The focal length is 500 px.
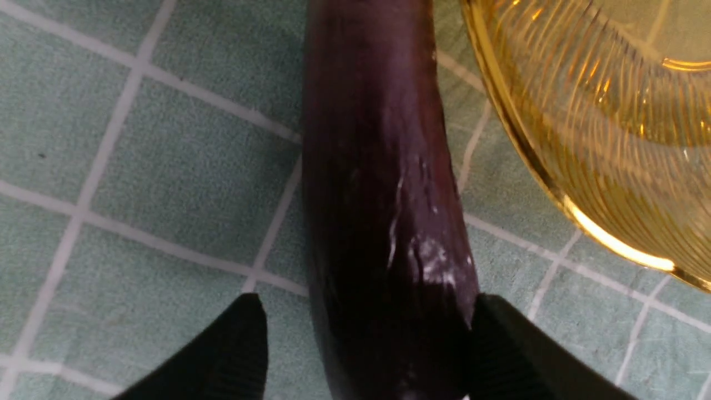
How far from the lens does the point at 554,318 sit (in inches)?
6.65

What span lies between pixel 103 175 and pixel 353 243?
6.5 cm

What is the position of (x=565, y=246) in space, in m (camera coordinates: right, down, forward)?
(0.069, 0.013, 0.166)

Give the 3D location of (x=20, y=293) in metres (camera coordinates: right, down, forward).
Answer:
(-0.081, 0.021, 0.121)

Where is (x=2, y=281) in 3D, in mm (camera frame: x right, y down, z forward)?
(-84, 18, 119)

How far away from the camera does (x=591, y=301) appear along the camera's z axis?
0.173 m

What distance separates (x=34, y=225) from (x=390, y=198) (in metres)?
0.086

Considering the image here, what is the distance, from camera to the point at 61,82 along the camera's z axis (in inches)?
4.64

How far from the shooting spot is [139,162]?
0.409ft

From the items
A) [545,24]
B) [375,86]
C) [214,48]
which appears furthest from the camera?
[545,24]

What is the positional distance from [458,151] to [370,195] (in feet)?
0.186

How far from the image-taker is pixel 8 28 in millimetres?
114

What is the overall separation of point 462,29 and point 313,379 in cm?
11.1

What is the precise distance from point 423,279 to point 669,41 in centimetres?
12.7

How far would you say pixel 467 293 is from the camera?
11.1 cm

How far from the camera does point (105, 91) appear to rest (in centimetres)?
12.1

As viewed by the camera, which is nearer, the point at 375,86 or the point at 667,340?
the point at 375,86

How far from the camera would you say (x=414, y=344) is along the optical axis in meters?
0.105

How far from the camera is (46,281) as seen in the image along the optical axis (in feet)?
0.401

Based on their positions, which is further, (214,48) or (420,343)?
(214,48)

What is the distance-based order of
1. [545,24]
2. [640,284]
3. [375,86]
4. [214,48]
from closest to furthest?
[375,86], [214,48], [545,24], [640,284]

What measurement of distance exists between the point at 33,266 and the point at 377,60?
95 mm

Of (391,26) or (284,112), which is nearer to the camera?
(391,26)
